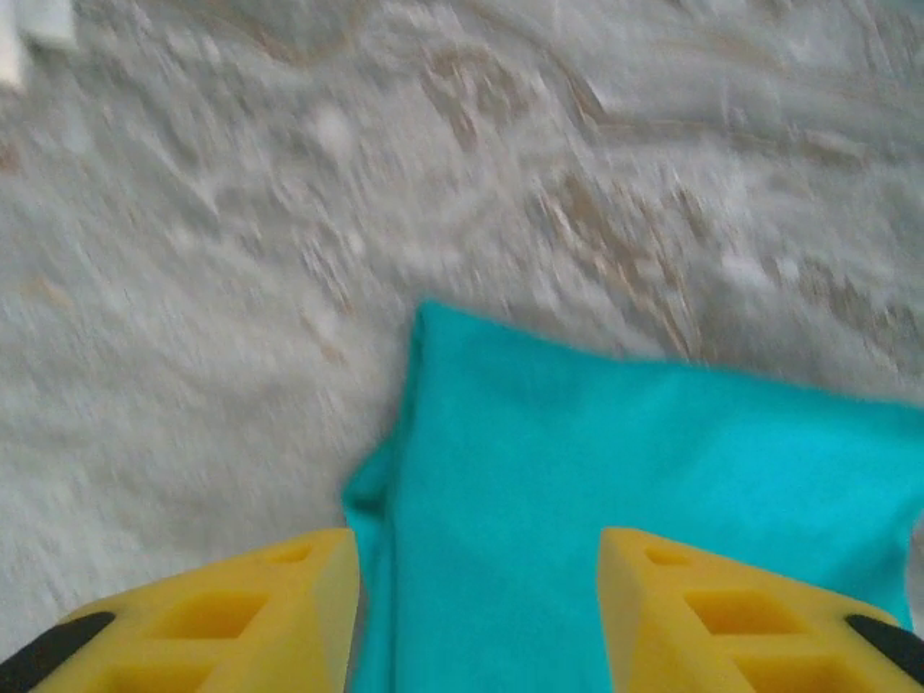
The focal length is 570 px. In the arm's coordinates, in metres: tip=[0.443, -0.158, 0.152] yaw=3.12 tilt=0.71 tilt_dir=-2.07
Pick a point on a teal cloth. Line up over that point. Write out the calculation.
Teal cloth: pixel (530, 443)
Going straight down, the gripper lands at: (352, 497)
Gap right in the image ≈ 0.062 m
Gap up in the image ≈ 0.019 m
Image right, in the arm's axes = (cos(yaw), sin(yaw)) = (cos(3.12), sin(3.12)) = (-1.000, 0.022)
Image up, in the arm's axes = (-sin(yaw), cos(yaw)) = (-0.022, -1.000)
Move = gap right × image right + gap up × image up = 0.062 × (-1.000, 0.022) + 0.019 × (-0.022, -1.000) = (-0.062, -0.018) m
Target = tip + move = (0.443, -0.158) + (-0.062, -0.018) = (0.381, -0.176) m
Length of the move = √((-0.062)² + (-0.018)²) = 0.065 m
Lined up already (within 0.02 m)? 0.065 ≥ 0.02, so no
